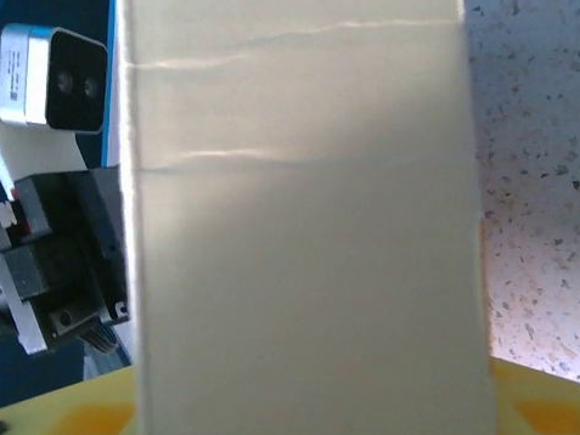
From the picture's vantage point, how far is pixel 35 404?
0.236ft

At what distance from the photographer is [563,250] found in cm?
12.7

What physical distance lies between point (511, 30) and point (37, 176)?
178 millimetres

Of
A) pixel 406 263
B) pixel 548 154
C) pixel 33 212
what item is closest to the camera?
pixel 406 263

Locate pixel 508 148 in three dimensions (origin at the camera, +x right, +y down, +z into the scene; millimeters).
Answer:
(67, -21, 141)

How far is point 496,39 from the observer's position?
143 mm

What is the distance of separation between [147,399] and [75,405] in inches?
0.81

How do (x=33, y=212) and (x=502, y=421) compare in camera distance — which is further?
(x=33, y=212)

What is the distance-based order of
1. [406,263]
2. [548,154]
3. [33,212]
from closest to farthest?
[406,263] → [548,154] → [33,212]

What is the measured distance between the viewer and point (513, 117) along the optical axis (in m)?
0.139

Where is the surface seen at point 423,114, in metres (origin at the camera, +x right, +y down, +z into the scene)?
(0.017, -0.013, 0.060)

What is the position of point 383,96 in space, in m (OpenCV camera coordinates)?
(0.012, -0.016, 0.060)

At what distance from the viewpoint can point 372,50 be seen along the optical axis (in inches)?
2.36

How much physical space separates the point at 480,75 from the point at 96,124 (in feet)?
0.580

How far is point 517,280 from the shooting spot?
0.458 feet

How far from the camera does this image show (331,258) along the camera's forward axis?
0.198ft

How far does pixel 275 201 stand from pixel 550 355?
111 mm

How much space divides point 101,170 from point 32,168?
4.0 cm

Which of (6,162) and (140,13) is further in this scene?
(6,162)

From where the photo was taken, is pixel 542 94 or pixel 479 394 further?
pixel 542 94

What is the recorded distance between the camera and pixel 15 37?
201 mm

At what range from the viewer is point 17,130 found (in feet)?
0.696
